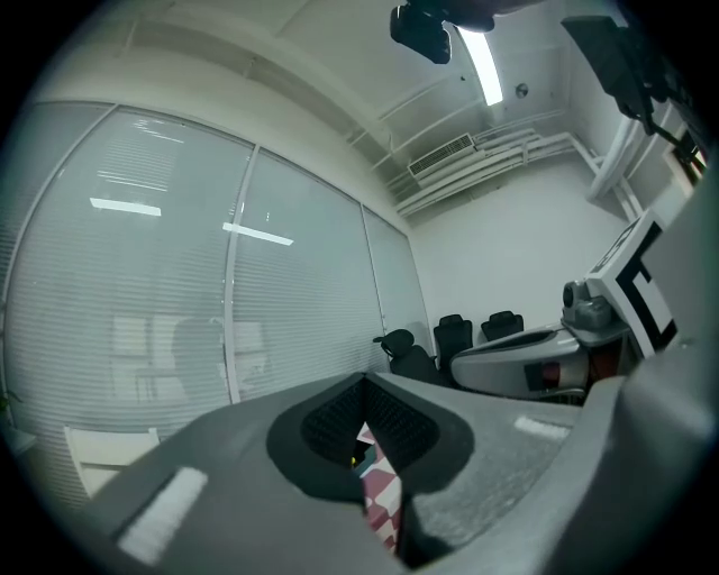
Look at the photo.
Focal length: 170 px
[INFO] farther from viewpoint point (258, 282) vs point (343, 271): point (343, 271)
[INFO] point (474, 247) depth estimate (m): 1.97
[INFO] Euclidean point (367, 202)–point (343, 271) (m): 1.02
